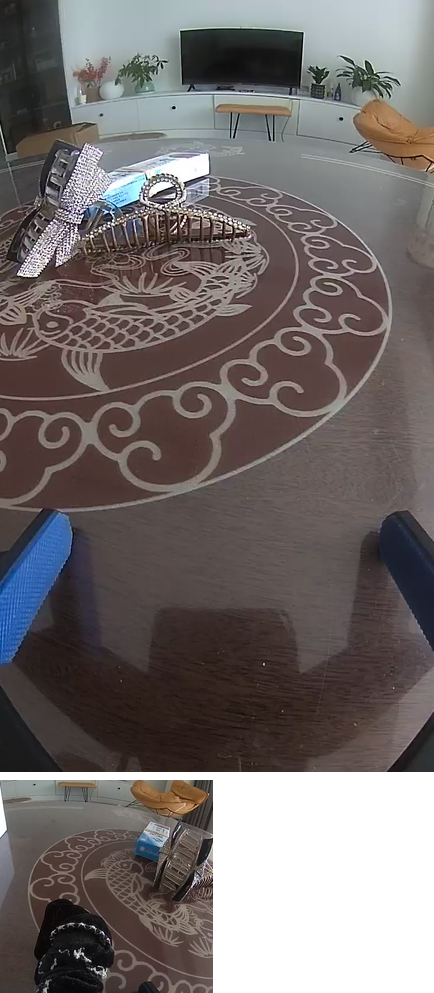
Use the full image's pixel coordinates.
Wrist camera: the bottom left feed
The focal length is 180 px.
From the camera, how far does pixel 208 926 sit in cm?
17.8

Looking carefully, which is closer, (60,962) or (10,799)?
(60,962)

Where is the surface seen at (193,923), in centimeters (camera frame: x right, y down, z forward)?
(9.4, 3.3, 17.5)

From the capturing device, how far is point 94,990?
0.069 meters

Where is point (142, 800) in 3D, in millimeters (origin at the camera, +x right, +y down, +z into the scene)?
(430, -939, 1785)

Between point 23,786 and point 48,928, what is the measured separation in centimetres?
289.5

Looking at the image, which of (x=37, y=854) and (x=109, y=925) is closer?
(x=109, y=925)

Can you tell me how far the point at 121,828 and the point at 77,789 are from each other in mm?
2453

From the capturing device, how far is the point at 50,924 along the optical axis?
0.309ft

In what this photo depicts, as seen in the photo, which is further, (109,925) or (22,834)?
(22,834)

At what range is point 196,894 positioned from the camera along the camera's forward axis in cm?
21.8

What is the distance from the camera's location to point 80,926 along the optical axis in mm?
88

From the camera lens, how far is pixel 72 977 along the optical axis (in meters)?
0.067

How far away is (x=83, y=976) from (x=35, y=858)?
178 millimetres

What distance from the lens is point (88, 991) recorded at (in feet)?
0.220

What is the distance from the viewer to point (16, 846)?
23.5 cm

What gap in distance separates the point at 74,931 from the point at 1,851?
0.199m
